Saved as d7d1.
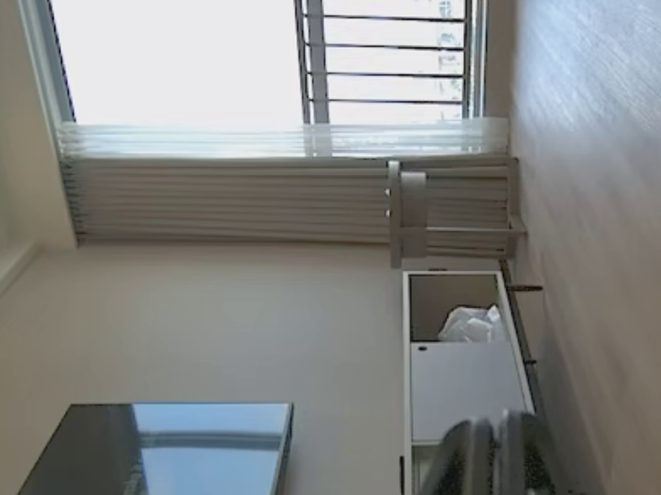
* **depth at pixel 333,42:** 3.7 meters
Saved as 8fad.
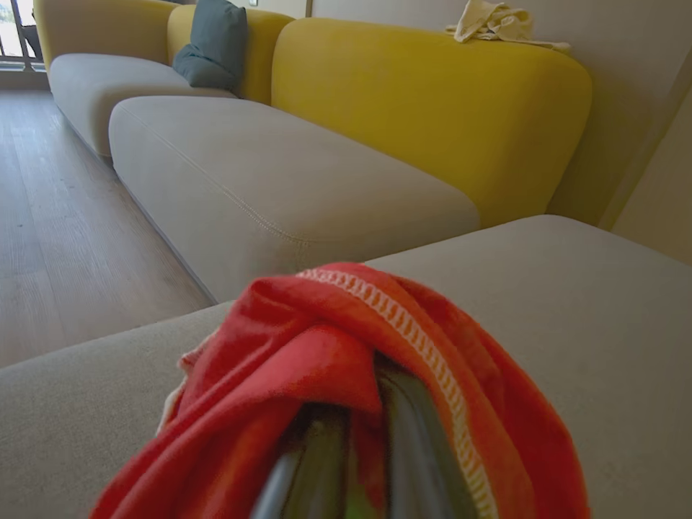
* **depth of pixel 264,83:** 1.4 meters
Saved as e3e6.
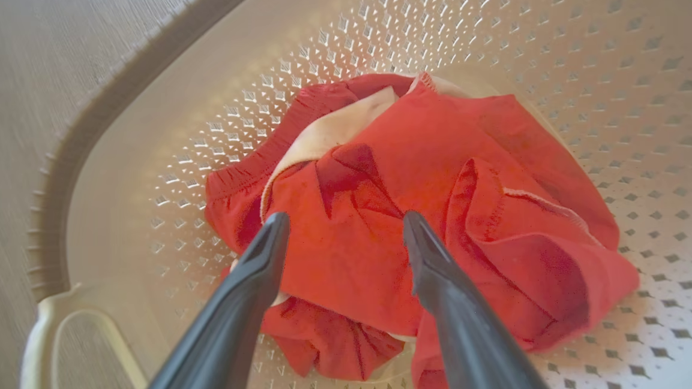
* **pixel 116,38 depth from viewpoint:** 0.3 meters
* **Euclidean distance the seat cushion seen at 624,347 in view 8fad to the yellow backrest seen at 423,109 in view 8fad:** 0.7 meters
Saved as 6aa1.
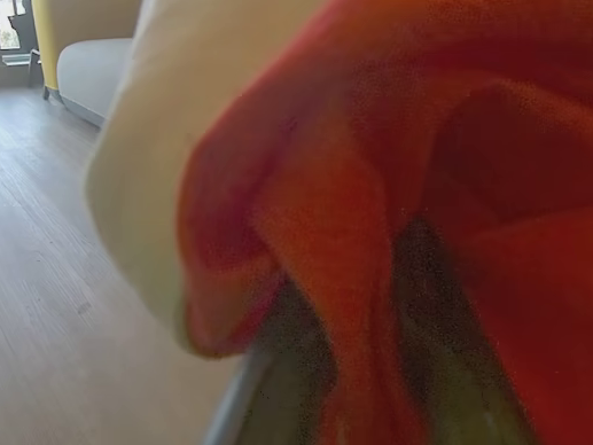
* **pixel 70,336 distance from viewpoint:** 1.1 meters
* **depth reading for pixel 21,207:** 1.7 meters
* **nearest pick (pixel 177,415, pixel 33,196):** pixel 177,415
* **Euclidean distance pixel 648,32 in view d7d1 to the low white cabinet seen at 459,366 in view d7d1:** 1.1 meters
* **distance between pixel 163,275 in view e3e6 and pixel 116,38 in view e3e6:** 0.3 meters
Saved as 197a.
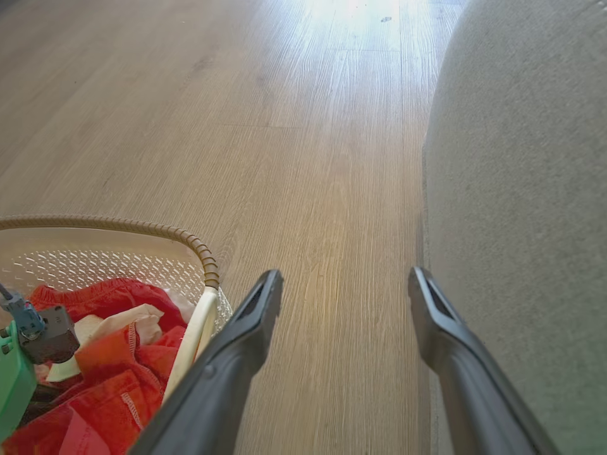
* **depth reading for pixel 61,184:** 0.6 meters
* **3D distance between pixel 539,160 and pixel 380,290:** 0.3 meters
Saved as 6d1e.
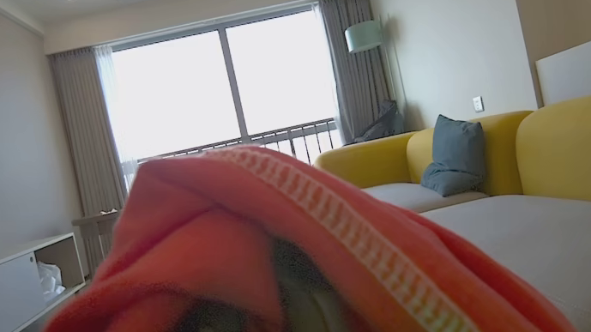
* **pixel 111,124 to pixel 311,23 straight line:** 2.0 meters
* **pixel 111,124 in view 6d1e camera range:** 3.4 meters
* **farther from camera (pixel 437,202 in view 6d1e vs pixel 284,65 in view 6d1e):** pixel 284,65 in view 6d1e
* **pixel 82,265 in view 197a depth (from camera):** 0.3 meters
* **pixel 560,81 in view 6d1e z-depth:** 1.7 meters
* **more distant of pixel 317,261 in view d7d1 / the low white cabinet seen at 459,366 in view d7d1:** pixel 317,261 in view d7d1
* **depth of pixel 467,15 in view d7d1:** 3.5 meters
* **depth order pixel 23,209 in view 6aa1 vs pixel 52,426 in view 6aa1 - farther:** pixel 23,209 in view 6aa1
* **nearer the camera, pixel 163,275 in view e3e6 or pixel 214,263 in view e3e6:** pixel 163,275 in view e3e6
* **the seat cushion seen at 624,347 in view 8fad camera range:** 0.4 meters
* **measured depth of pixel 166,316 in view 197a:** 0.4 meters
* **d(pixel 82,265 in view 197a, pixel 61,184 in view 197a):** 0.3 meters
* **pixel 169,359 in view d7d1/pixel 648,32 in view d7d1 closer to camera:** pixel 648,32 in view d7d1
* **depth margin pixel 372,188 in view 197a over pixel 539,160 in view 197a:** 0.4 meters
